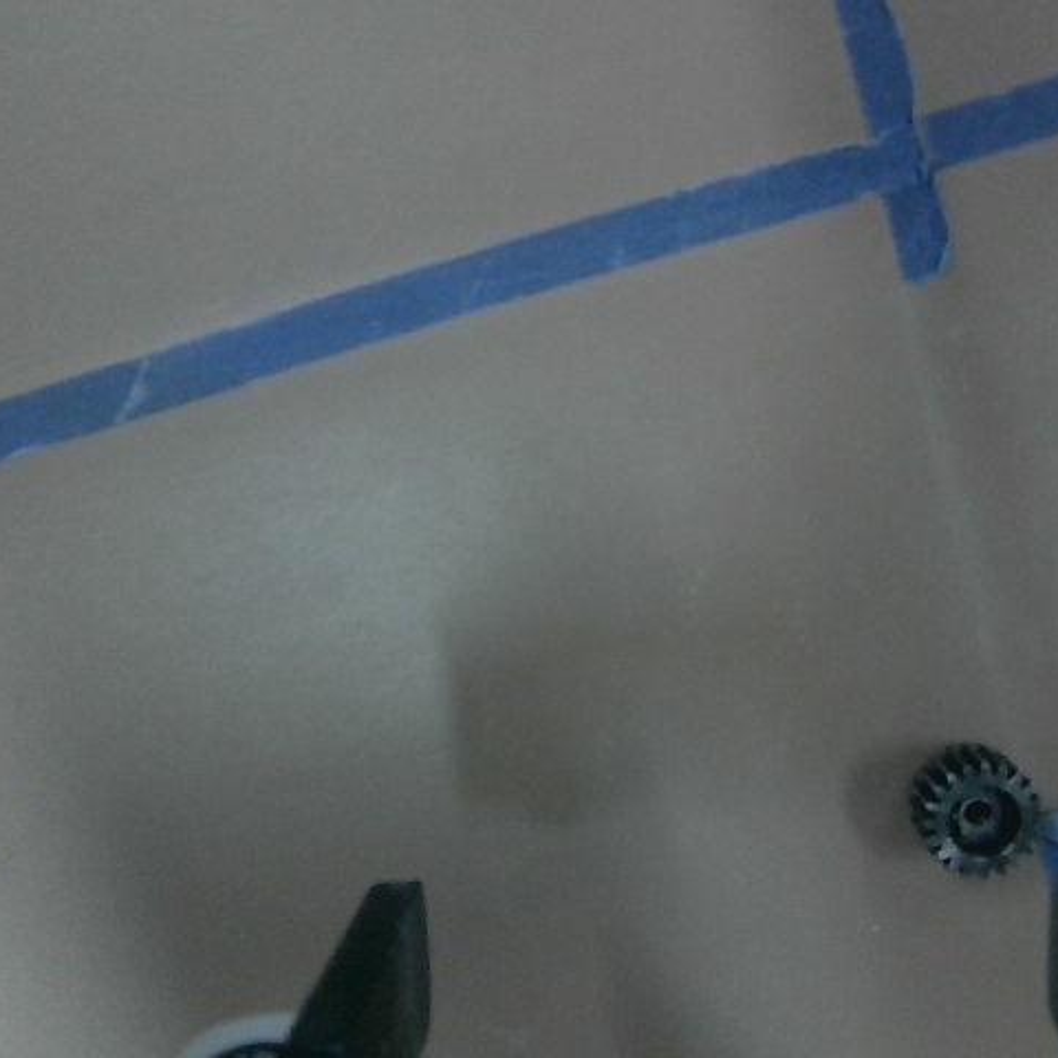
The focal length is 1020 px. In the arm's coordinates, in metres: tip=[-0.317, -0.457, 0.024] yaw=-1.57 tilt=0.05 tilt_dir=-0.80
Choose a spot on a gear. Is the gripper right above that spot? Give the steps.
Gear: at (977, 805)
Where the gripper would land: (713, 827)
Gap right in the picture: about 0.049 m
Gap up in the picture: about 0.004 m
Picture right, in the arm's axes = (cos(yaw), sin(yaw)) = (cos(-1.57), sin(-1.57)) = (0.001, -1.000)
Picture up, in the arm's axes = (-sin(yaw), cos(yaw)) = (1.000, 0.001)
Move = gap right * picture right + gap up * picture up = 0.049 * (0.001, -1.000) + 0.004 * (1.000, 0.001) = (0.004, -0.049) m
Target = tip + move = (-0.317, -0.457) + (0.004, -0.049) = (-0.313, -0.506) m
Length of the move = sqrt(0.004^2 + (-0.049)^2) = 0.049 m
Lined up (within 0.02 m)? 0.049 >= 0.02, so no
